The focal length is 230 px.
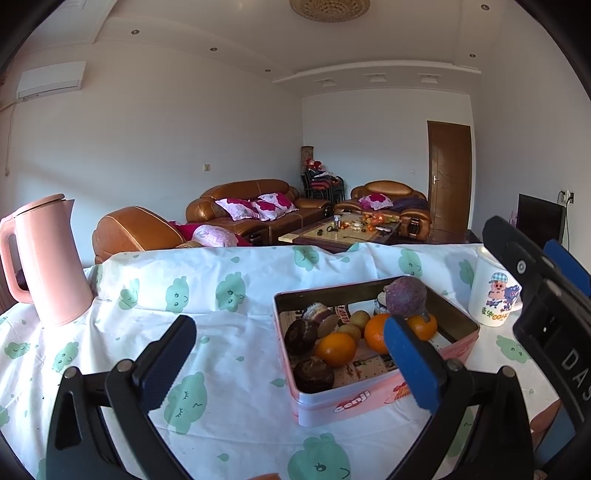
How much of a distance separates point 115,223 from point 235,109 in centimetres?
267.9

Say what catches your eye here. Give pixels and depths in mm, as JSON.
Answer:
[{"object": "cloud-print cloth", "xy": [229, 332], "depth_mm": 259}]

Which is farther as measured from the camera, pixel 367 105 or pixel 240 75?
pixel 367 105

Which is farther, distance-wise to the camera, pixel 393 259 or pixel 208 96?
pixel 208 96

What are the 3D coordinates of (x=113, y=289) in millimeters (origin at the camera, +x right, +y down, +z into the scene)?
(-319, 67, 317)

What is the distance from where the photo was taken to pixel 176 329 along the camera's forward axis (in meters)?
0.08

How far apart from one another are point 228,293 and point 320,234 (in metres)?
1.54

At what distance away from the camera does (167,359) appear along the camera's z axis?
0.232 ft

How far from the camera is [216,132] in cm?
266.1

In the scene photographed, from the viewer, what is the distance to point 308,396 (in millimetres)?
129

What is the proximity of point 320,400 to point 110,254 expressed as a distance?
166.8cm

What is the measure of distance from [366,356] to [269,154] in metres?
3.87

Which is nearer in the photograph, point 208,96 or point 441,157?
point 208,96

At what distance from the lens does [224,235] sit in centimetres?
139.9

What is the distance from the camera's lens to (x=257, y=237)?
2.24 metres

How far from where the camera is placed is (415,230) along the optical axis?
2902 mm

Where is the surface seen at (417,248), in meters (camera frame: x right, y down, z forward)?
(0.223, -0.008, 0.346)

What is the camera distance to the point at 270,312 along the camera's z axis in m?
0.30
